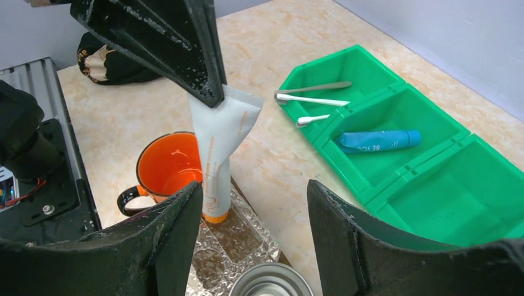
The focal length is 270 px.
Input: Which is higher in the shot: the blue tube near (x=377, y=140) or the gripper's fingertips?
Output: In the shot, the blue tube near (x=377, y=140) appears higher than the gripper's fingertips.
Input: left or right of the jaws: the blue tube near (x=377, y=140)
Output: I'd say right.
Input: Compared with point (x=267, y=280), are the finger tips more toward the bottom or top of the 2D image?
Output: The finger tips are nearer the top of the 2D image than point (x=267, y=280).
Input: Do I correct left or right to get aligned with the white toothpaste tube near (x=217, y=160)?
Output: Confirmed: left.
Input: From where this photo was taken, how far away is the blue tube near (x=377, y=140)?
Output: 425mm.
